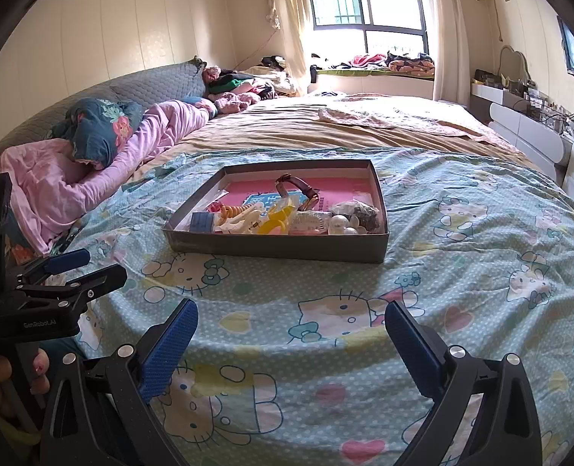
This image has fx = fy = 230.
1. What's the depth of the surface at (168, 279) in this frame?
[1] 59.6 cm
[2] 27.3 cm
[2]
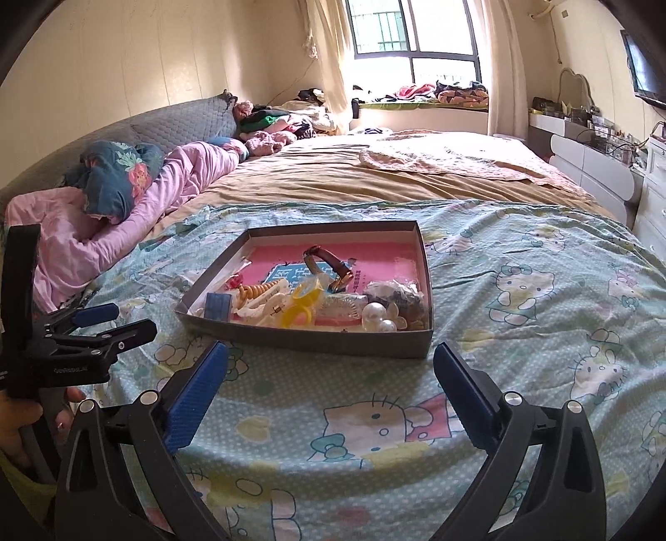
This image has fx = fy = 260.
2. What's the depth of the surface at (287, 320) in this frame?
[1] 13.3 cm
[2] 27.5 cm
[2]
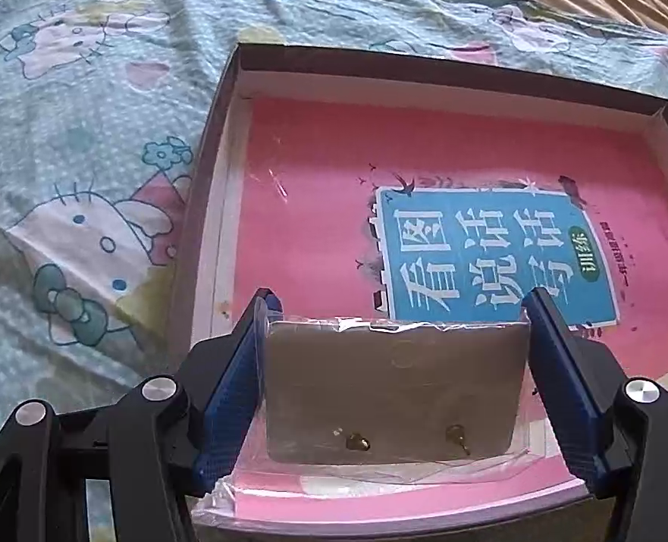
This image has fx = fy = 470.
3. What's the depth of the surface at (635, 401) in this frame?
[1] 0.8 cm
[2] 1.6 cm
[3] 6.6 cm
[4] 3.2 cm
[3]
